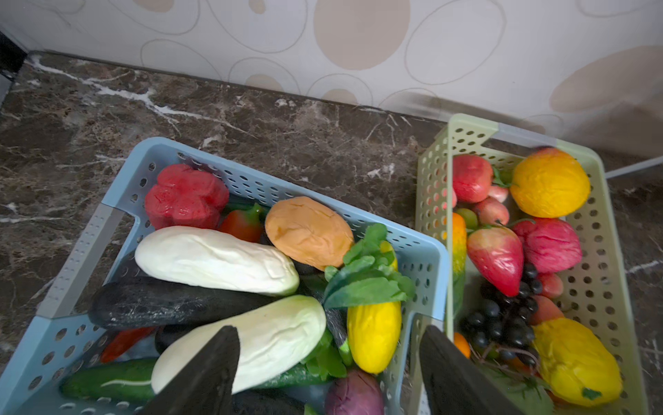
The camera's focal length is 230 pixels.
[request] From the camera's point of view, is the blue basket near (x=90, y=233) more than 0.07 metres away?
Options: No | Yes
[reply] Yes
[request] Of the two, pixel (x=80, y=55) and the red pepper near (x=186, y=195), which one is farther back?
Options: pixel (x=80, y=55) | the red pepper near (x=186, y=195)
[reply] pixel (x=80, y=55)
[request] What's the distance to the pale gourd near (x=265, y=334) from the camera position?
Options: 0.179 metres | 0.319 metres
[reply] 0.179 metres
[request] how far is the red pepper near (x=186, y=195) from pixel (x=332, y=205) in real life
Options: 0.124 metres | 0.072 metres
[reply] 0.124 metres
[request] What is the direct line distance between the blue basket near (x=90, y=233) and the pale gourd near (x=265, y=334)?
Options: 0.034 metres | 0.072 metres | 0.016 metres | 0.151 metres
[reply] 0.151 metres
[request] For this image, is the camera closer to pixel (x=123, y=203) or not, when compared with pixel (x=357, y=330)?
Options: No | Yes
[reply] Yes
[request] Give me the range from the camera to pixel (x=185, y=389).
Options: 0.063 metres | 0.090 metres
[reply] 0.063 metres
